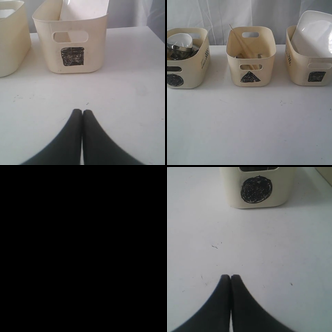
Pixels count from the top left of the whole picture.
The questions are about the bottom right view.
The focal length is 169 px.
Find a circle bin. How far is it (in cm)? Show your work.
Position in the image: (283, 191)
Endpoints: (224, 187), (291, 187)
Span in pixels = 291 − 224 = 67 px
Real span ≈ 13.4 cm
Depth = focal length × real span ÷ span in pixels = 169 × 13.4 ÷ 67 = 33.8 cm
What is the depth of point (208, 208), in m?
0.385
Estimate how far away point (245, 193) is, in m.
0.334
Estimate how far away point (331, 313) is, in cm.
20.2
